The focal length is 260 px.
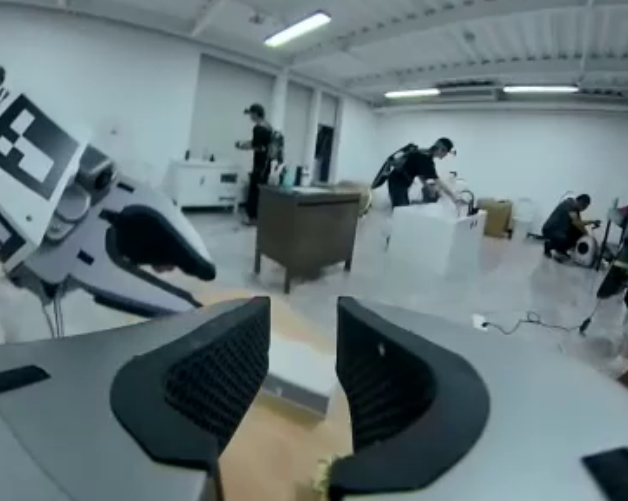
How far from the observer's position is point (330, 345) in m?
0.826

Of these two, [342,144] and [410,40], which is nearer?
[410,40]

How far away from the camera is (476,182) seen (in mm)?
4731

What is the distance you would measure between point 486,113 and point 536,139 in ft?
3.673

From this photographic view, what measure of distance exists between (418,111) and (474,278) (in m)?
4.228

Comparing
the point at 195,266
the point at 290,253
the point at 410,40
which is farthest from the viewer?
the point at 410,40

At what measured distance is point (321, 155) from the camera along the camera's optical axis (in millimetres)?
4891

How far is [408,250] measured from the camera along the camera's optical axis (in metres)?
2.862

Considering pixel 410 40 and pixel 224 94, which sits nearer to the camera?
pixel 410 40

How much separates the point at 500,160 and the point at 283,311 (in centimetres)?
533.6

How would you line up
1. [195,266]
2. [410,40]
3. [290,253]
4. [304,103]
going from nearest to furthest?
[195,266]
[290,253]
[410,40]
[304,103]

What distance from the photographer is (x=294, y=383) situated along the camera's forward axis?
59.9 cm

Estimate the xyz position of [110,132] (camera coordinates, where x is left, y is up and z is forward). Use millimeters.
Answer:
(2854, 1455, 2765)

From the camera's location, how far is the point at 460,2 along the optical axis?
68.50 inches

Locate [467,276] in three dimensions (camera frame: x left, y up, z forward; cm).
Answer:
(-161.2, -34.0, 264.0)

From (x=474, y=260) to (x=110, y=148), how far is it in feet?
16.681

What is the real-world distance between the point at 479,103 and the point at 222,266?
521.1cm

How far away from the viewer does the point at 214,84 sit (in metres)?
3.595

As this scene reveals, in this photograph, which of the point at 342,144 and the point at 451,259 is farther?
the point at 342,144

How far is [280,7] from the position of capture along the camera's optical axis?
2286mm

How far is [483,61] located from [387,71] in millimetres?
1807

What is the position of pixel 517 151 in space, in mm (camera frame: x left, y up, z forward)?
(-3942, 1629, 4030)

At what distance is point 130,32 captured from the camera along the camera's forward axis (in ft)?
7.773
